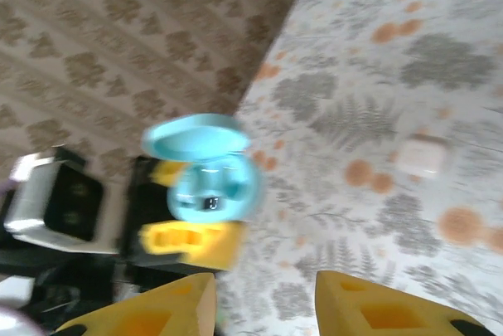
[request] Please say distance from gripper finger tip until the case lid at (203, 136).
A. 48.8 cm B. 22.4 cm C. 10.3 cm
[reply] C. 10.3 cm
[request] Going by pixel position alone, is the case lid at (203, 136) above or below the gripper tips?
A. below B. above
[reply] B. above
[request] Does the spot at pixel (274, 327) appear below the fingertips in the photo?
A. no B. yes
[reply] B. yes
